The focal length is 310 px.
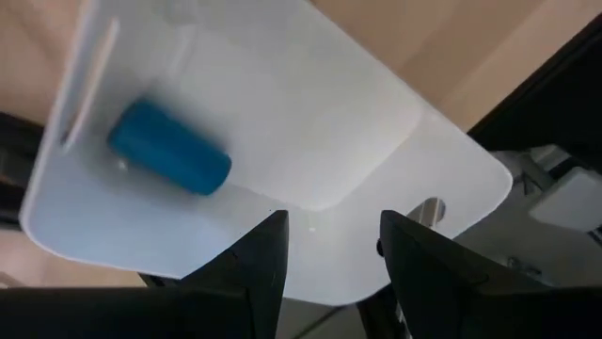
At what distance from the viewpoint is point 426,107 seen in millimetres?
204

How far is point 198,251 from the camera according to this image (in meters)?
0.17

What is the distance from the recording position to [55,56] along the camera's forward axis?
0.487ft

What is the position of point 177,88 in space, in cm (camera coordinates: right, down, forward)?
(-7.1, -4.7, 17.0)

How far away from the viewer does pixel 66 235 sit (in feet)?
0.43

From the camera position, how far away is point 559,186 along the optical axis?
43.0 centimetres

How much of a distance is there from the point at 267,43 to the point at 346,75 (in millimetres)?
51

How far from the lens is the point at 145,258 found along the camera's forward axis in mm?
151

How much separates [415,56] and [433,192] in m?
0.09

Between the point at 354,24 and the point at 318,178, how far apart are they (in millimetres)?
115

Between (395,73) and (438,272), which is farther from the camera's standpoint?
(395,73)

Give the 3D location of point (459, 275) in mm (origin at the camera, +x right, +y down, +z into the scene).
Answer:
(32, 21, 61)

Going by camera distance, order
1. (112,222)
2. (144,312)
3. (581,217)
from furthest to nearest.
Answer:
(581,217) → (112,222) → (144,312)

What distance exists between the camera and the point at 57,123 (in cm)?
9.1

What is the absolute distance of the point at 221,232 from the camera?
0.19m

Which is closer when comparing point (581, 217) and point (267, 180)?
point (267, 180)

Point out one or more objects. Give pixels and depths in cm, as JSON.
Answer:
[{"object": "white tray", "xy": [376, 140], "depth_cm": 22.3}]

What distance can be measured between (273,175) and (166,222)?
8.5cm
